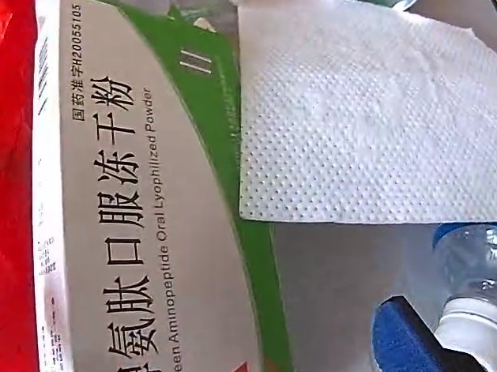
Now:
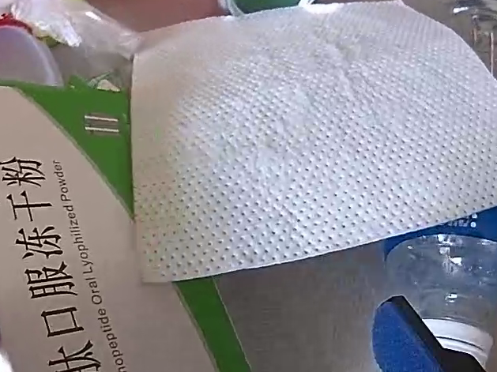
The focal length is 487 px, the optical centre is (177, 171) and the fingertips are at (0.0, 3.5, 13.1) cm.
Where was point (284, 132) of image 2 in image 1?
[379, 112]
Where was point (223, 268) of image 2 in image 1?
[315, 217]
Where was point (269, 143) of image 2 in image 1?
[366, 118]
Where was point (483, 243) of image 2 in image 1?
out of view
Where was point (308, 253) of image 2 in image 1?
[388, 219]
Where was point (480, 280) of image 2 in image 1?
out of view
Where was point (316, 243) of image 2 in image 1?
[396, 213]
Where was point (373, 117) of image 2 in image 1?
[452, 121]
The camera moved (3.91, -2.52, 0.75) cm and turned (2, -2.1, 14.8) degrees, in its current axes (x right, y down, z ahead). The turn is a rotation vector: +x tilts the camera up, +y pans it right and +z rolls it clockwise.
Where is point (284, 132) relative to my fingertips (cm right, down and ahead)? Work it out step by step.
In image 1: (379, 112)
Lens distortion: too large to triangulate
Depth ≈ 15.6 cm
Right of the camera = (x - centre x) · depth / focal length = (284 - 177) · 15.6 / 487 = 3.4 cm
Down from the camera = (y - centre y) · depth / focal length = (132 - 171) · 15.6 / 487 = -1.2 cm
From the fingertips = (right, down, depth) - fingertips = (3.4, -1.2, 15.6) - (0.0, 3.5, 13.1) = (3.4, -4.7, 2.5) cm
Is that point where the fingertips would close? no
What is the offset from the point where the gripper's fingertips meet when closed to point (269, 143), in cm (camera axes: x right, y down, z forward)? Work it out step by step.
In image 1: (366, 118)
Lens distortion: too large to triangulate
Depth ≈ 15.5 cm
Right of the camera = (x - centre x) · depth / focal length = (269 - 177) · 15.5 / 487 = 2.9 cm
Down from the camera = (y - centre y) · depth / focal length = (143 - 171) · 15.5 / 487 = -0.9 cm
From the fingertips = (right, down, depth) - fingertips = (2.9, -0.9, 15.5) - (0.0, 3.5, 13.1) = (2.9, -4.4, 2.4) cm
Is that point where the fingertips would close? no
